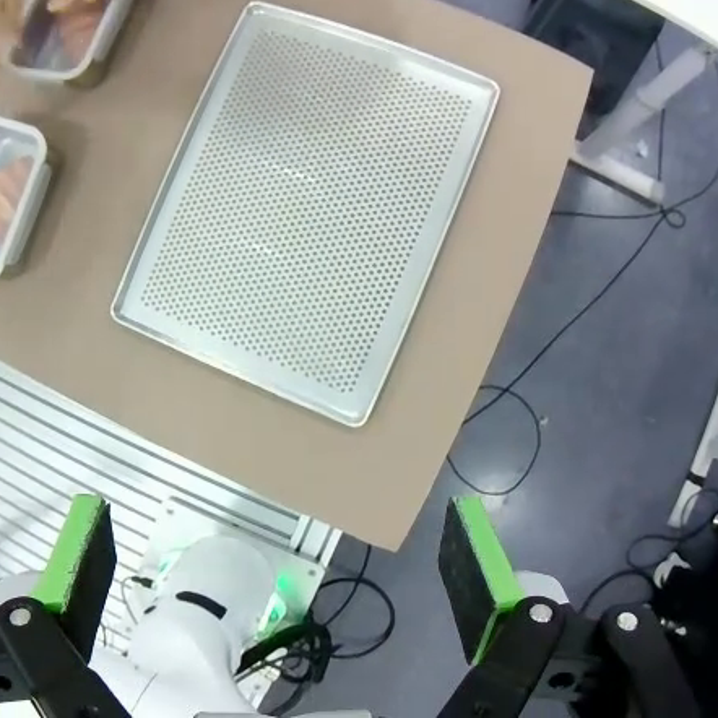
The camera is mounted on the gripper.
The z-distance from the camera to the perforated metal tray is 62.4 centimetres.
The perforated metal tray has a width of 30.9 centimetres.
